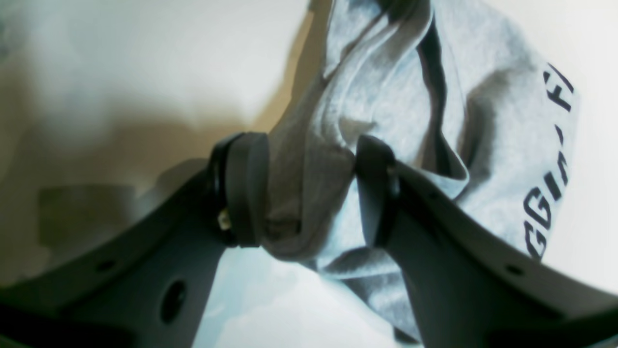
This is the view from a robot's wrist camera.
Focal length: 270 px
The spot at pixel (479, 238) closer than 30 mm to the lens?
no
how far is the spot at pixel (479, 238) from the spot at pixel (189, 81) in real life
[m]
0.17 m
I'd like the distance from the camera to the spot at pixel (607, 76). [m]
0.25 m
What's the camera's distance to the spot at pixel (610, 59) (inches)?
10 in
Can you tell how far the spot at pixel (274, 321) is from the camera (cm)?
17 cm
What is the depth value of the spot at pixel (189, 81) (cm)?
16 cm
